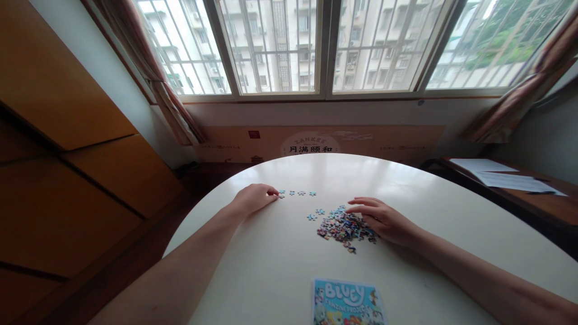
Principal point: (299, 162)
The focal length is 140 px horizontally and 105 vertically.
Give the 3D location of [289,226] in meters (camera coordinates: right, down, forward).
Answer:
(-0.022, 0.193, 0.330)

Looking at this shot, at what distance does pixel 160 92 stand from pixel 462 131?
2420 millimetres

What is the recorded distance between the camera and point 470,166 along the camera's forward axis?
105.2 centimetres

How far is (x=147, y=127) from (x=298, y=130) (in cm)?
131.7

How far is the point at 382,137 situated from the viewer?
1.355 metres

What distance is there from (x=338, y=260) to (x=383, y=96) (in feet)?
4.842

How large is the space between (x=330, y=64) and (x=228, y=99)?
34.92 inches

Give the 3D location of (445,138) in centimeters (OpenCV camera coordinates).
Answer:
(131.4, -29.2, 129.4)

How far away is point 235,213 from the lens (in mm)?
287

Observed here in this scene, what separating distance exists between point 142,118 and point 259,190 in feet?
5.315

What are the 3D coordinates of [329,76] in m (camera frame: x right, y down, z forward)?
(0.228, -0.872, 1.087)

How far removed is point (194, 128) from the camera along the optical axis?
130.7 cm

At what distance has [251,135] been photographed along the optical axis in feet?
4.625

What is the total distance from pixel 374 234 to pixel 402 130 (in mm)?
1425

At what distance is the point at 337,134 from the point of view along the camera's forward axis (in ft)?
4.384

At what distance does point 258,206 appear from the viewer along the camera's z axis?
13.01 inches

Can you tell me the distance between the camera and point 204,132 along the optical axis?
1418 millimetres

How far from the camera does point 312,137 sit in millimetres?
1372
